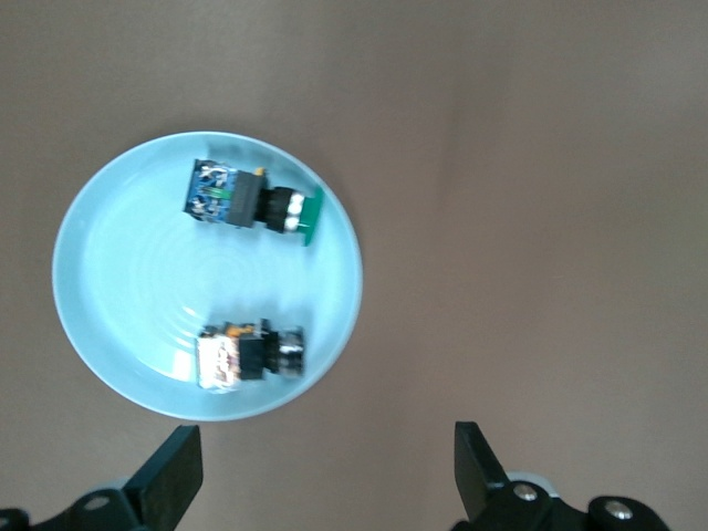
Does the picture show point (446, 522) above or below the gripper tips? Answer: Below
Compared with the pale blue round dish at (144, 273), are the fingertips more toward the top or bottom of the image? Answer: Bottom
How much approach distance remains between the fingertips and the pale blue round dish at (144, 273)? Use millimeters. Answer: 117 mm
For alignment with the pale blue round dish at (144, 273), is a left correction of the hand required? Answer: Yes
